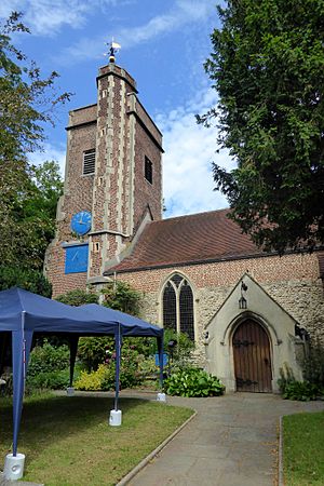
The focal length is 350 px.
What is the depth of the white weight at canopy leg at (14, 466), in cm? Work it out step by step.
Endpoints: (12, 453), (12, 480)
Real size ≈ 32.3 cm
Size in the image = 480 - 453 = 27 px
Depth = focal length × real size / size in the image = 350 × 32.3 / 27 = 418.7 cm
